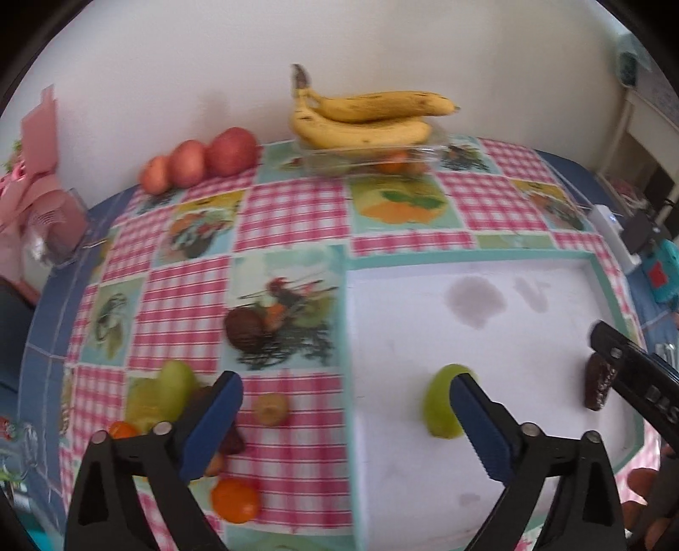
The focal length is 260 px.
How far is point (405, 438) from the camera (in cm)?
15.8
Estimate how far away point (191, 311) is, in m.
0.221
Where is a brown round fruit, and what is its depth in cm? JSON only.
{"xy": [244, 329], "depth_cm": 18.3}
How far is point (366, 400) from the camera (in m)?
0.173
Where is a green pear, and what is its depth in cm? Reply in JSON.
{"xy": [174, 392], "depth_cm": 15.4}
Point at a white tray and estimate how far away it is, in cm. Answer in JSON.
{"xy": [531, 331], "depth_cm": 18.5}
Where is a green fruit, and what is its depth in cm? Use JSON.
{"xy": [441, 403], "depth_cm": 13.9}
